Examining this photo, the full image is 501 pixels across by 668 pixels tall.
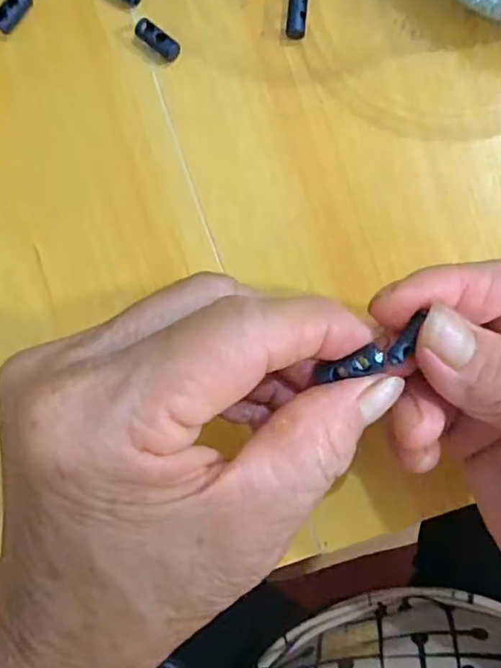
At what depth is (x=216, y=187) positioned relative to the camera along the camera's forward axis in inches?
9.22

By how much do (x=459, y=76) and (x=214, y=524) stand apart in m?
0.198

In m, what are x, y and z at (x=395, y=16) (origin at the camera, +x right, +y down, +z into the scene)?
(0.060, -0.130, 0.228)

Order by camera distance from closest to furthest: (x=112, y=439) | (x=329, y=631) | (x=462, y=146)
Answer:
(x=112, y=439) → (x=462, y=146) → (x=329, y=631)

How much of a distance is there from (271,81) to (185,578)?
191mm

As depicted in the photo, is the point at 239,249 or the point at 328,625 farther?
the point at 328,625

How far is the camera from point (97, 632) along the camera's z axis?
0.131 metres

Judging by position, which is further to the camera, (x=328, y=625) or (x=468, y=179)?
(x=328, y=625)

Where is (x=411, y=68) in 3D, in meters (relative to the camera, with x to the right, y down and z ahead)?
(0.066, -0.108, 0.227)

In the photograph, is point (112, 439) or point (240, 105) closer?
point (112, 439)

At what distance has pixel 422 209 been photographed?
227 mm

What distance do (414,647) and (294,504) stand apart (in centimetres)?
17.9

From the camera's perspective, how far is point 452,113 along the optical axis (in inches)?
8.83

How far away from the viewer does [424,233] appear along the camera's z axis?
22.6 cm

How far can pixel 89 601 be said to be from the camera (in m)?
0.129

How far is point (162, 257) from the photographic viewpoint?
9.28 inches

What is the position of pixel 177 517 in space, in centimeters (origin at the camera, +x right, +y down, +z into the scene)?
(-1.6, 4.1, 13.0)

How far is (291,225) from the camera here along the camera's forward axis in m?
0.232

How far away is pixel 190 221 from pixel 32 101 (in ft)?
0.274

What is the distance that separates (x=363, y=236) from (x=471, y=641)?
197mm

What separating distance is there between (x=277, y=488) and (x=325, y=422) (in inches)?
0.80

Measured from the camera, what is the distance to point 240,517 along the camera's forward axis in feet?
0.436

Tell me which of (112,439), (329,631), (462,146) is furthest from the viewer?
(329,631)
